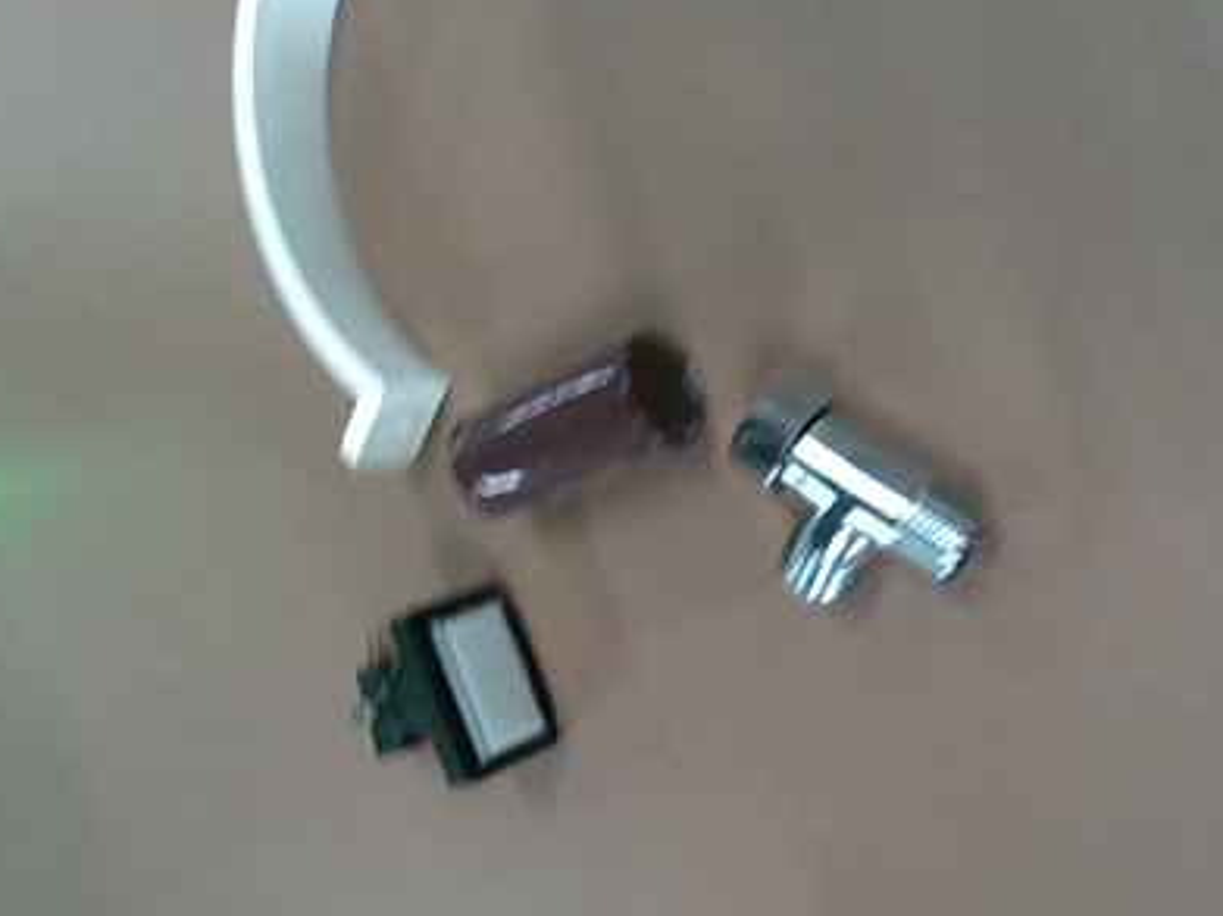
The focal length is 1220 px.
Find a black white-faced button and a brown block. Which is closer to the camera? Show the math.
Black white-faced button: at (477, 683), depth ≈ 33.3 cm
Brown block: at (570, 429), depth ≈ 29.0 cm
Depths: 29.0 < 33.3
Answer: brown block
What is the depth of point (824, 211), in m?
0.276
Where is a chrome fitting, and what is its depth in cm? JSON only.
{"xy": [861, 489], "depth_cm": 27.0}
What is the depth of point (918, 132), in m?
0.262
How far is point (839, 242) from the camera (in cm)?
27.6
